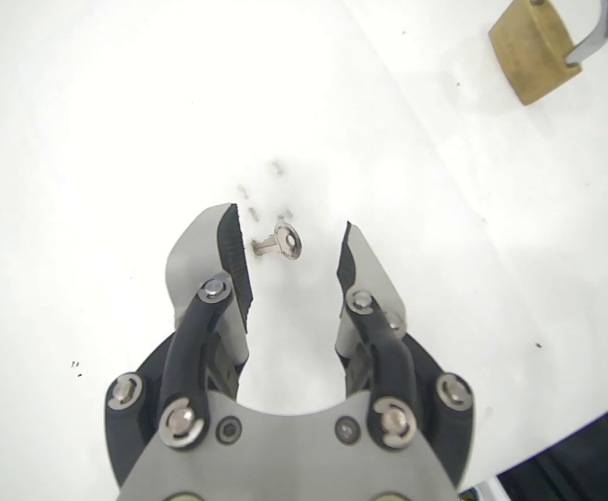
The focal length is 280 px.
How far from the camera would you say the table near (91, 98) is?
(a) 37 millimetres (b) 166 millimetres (c) 17 millimetres (d) 78 millimetres
Answer: b
Looking at this photo, what's the depth of the surface at (528, 2)?
(a) 67 millimetres (b) 107 millimetres (c) 169 millimetres (d) 268 millimetres
Answer: b
How much distance separates the camera from the surface at (323, 210)?
(a) 34 millimetres (b) 73 millimetres (c) 338 millimetres (d) 157 millimetres
Answer: d
Tell me the distance from the viewpoint to the surface at (333, 35).
(a) 310 millimetres (b) 147 millimetres (c) 1380 millimetres (d) 654 millimetres
Answer: b
i need the depth for the surface at (229, 74)
(a) 155 millimetres (b) 79 millimetres
Answer: a
